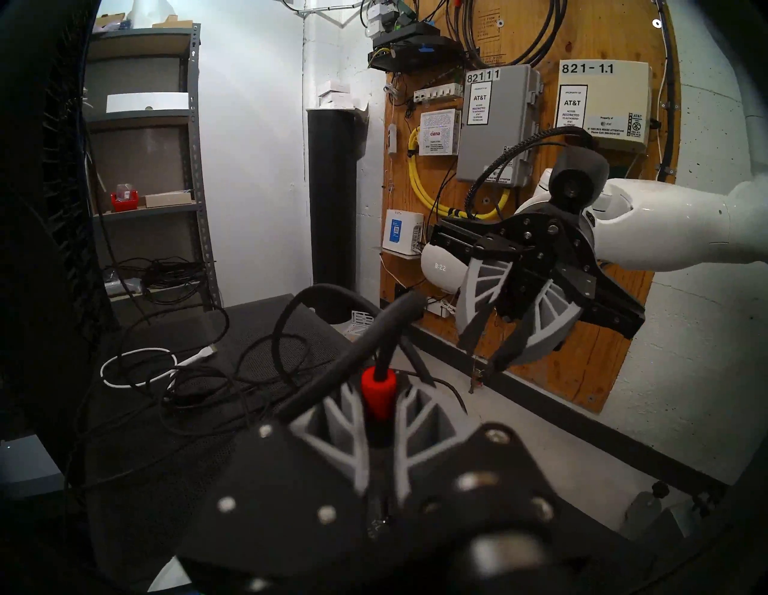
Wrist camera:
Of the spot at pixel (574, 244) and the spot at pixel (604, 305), the spot at pixel (604, 305) is lower.
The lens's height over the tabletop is 0.225 m.
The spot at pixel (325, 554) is 0.164 m above the tabletop.
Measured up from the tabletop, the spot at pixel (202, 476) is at 0.000 m.
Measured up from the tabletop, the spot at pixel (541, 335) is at 0.136 m.
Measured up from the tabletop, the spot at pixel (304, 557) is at 0.164 m.
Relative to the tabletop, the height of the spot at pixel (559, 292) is 0.155 m.
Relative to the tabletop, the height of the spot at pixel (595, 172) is 0.242 m.
